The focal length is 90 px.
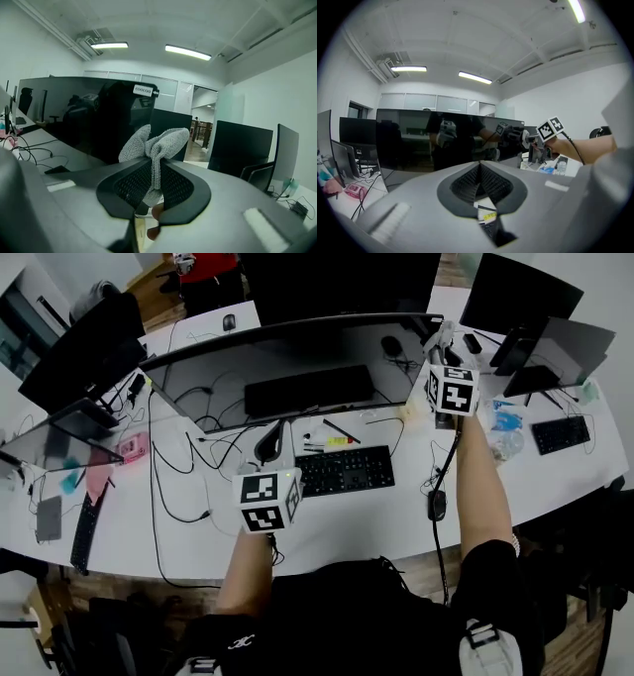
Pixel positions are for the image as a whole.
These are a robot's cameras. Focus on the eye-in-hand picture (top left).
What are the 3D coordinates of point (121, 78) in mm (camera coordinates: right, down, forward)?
(-1163, -1496, 2447)

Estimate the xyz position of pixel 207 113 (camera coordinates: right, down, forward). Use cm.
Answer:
(161.8, -37.5, 268.2)

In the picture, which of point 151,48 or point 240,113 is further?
point 151,48

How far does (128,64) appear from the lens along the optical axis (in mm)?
2379

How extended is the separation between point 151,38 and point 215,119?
3.406 meters

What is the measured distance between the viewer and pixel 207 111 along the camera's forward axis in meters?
2.668

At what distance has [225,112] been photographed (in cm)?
210.1

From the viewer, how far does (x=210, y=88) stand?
2.482 metres

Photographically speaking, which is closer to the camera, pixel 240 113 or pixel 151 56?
pixel 240 113

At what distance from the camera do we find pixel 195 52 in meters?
1.578

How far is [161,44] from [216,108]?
9.274 feet

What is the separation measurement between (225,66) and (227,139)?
3570mm

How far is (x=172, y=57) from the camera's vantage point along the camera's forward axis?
92.00 inches

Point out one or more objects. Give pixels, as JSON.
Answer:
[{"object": "grey cloth", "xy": [155, 142]}]

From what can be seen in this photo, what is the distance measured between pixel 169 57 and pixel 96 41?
2738 millimetres

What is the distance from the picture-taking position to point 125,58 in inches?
92.17

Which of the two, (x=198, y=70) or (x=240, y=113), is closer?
(x=240, y=113)

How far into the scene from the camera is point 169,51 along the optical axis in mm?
2299
